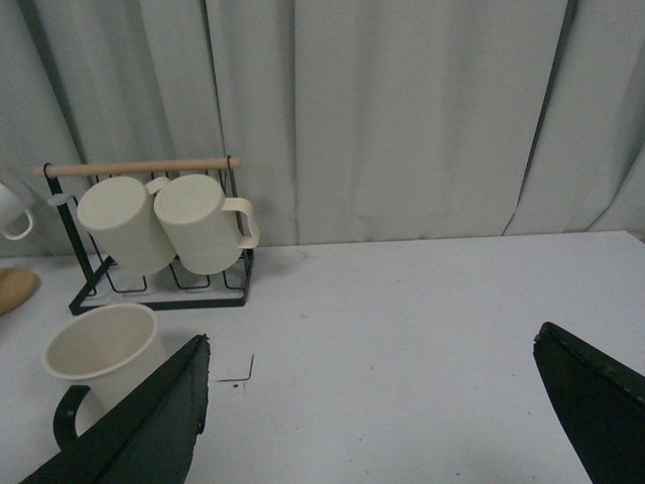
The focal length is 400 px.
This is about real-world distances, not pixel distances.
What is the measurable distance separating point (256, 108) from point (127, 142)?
0.179 metres

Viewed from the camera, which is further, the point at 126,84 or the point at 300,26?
the point at 126,84

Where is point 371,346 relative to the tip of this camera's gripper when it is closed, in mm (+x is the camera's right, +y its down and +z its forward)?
(47, 90, 353)

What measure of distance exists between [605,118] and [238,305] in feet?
1.760

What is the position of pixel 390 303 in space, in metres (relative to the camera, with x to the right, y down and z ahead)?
(0.087, 0.072, 0.518)

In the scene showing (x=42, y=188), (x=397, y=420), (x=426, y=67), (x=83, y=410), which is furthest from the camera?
(x=42, y=188)

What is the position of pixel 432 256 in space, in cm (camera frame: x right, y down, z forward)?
(16.7, 1.5, 60.9)

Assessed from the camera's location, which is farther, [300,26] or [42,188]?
[42,188]

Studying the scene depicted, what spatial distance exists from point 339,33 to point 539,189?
0.363 metres

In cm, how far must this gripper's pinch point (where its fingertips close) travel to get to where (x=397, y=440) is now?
29.9

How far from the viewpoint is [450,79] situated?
1.628 ft

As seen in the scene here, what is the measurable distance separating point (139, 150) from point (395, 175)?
35.4cm

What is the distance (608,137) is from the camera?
538 millimetres

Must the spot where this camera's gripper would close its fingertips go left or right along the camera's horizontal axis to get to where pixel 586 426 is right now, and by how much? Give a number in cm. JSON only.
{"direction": "right", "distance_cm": 4.7}

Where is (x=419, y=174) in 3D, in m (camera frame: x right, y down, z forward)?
(0.138, -0.103, 0.574)

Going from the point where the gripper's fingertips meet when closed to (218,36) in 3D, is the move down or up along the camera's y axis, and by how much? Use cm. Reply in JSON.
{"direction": "up", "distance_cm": 25.7}

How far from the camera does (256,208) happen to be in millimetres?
594

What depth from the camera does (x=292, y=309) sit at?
1.686 feet

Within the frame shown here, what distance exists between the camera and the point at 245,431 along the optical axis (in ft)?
1.202

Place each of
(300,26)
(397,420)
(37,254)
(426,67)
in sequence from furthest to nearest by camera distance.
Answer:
(37,254) → (426,67) → (300,26) → (397,420)

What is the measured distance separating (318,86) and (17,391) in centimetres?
47.3

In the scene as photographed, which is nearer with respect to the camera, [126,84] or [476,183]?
[126,84]

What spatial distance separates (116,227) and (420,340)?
1.163 feet

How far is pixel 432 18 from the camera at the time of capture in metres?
0.459

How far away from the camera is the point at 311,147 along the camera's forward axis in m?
0.534

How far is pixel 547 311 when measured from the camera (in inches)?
19.52

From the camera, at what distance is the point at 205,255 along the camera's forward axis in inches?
18.10
